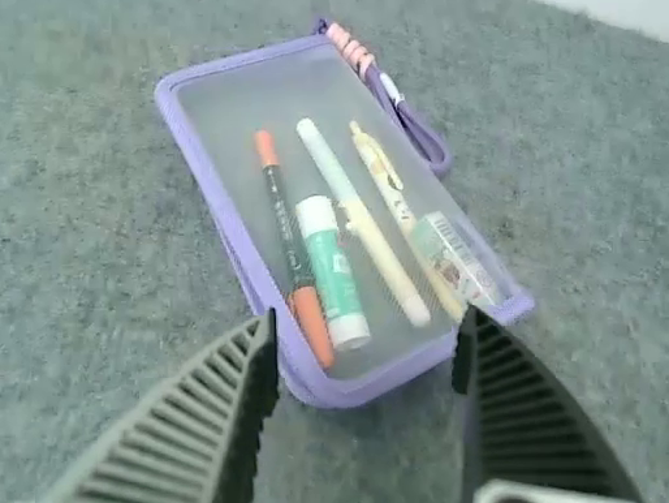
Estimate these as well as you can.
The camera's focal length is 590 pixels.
Q1. Which is at less depth: the dark pen located at (286, 233) or the purple strap located at (424, 134)?
A1. the dark pen

Q2. Is the distance from the camera to the cream pen located at (385, 180) smaller than the distance from the camera to the white glue stick located at (333, 273)? Reply YES or NO.
A2. NO

Q3. What's the camera's distance to point (72, 390) in millimeters?
A3. 260 mm

Q4. Using depth, how far is point (342, 309) from the purple strap located at (424, 134) in millimeters?
A4. 145 mm

